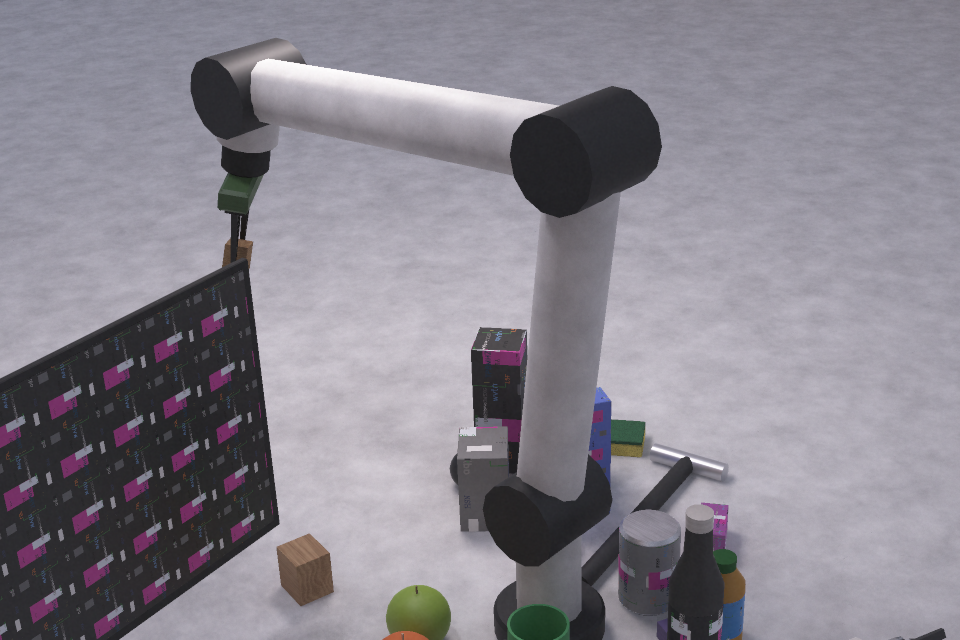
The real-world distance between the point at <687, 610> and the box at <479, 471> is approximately 0.40 metres.
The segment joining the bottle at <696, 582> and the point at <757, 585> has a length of 0.27 metres.
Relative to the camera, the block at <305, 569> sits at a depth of 1.67 metres.
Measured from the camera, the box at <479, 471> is 1.78 metres away.
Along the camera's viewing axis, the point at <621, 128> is 1.29 metres out.
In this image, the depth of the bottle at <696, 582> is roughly 1.46 metres.
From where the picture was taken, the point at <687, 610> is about 1.47 metres away.
